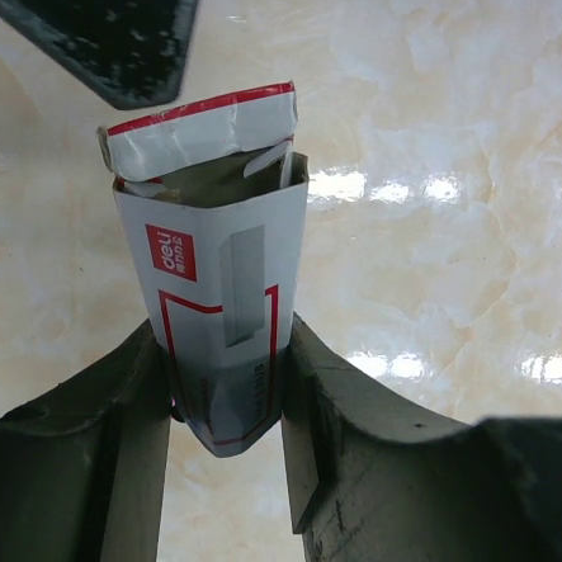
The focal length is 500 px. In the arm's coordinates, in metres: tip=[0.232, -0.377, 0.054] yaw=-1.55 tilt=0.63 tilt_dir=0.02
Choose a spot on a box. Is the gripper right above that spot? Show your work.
Box: at (211, 184)
Spot straight below the gripper: (225, 322)
Offset right in the image ≈ -0.002 m
Offset up in the image ≈ 0.046 m
Image right, in the arm's axes = (cos(yaw), sin(yaw)) = (cos(-1.55), sin(-1.55)) = (0.021, -1.000)
Image up, in the arm's axes = (-sin(yaw), cos(yaw)) = (1.000, 0.021)
Move = offset right · image right + offset up · image up = -0.002 · (0.021, -1.000) + 0.046 · (1.000, 0.021) = (0.046, 0.003) m
New position = tip + move = (0.232, -0.377) + (0.046, 0.003) = (0.278, -0.374) m
Length of the move = √(0.046² + 0.003²) = 0.046 m
Lined up (within 0.02 m)? 0.046 ≥ 0.02, so no
